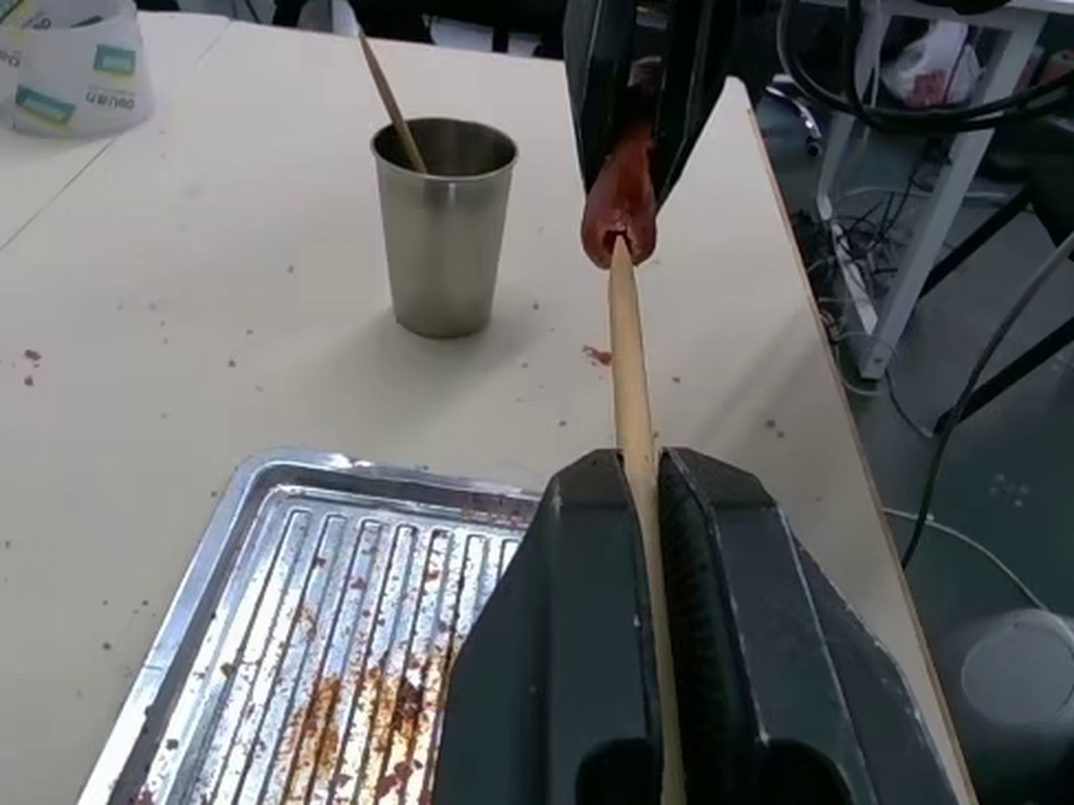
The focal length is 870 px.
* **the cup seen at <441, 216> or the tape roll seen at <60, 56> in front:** cup
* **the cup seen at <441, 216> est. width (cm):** 5
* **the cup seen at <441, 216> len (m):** 0.10
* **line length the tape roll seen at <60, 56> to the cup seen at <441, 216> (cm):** 32
